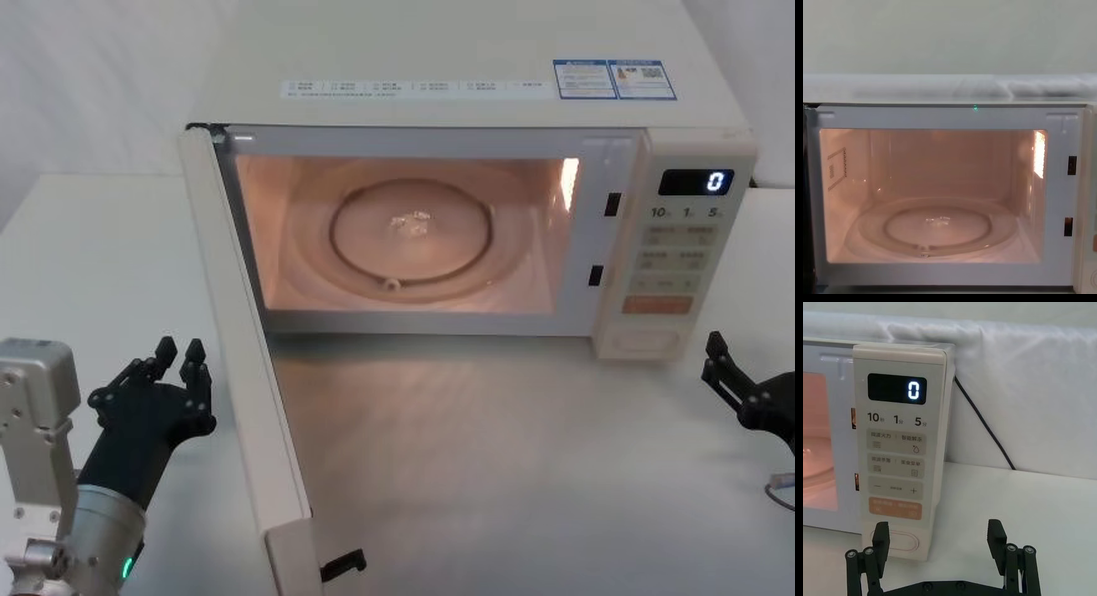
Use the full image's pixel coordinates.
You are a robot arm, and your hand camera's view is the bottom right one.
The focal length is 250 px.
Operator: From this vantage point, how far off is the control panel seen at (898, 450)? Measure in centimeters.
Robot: 24.9
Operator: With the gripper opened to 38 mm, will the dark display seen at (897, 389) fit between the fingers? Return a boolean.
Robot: True
